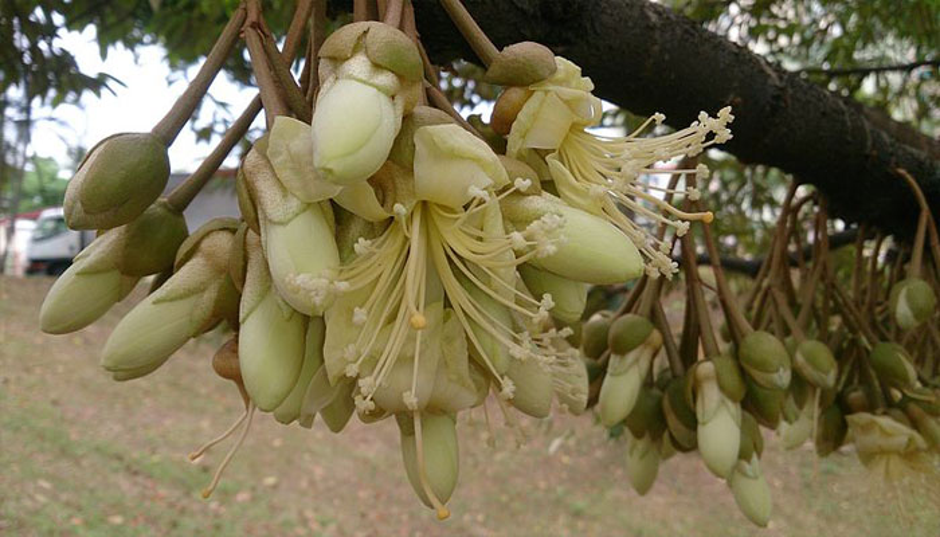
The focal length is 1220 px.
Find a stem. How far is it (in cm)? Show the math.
Pixel: (212, 160)
Opposite edges: (172, 208), (259, 97)
Span in pixels = √((259 − 172)² + (208 − 97)²) = 141 px
Physical span ≈ 3.7 cm
Depth = focal length × physical span / span in pixels = 1220 × 3.7 / 141 = 32.0 cm
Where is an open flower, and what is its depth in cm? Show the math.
Pixel: (608, 157)
Opposite edges: (509, 93), (708, 219)
Span in pixels = √((708 − 509)² + (219 − 93)²) = 236 px
Physical span ≈ 6.0 cm
Depth = focal length × physical span / span in pixels = 1220 × 6.0 / 236 = 31.0 cm
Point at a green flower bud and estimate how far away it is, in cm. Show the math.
Pixel: (267, 334)
Opposite edges: (253, 232), (277, 407)
Span in pixels = √((277 − 253)² + (407 − 232)²) = 177 px
Physical span ≈ 4.2 cm
Depth = focal length × physical span / span in pixels = 1220 × 4.2 / 177 = 28.9 cm
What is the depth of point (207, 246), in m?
0.304
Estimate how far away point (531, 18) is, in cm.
38.9
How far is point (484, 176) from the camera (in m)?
0.277
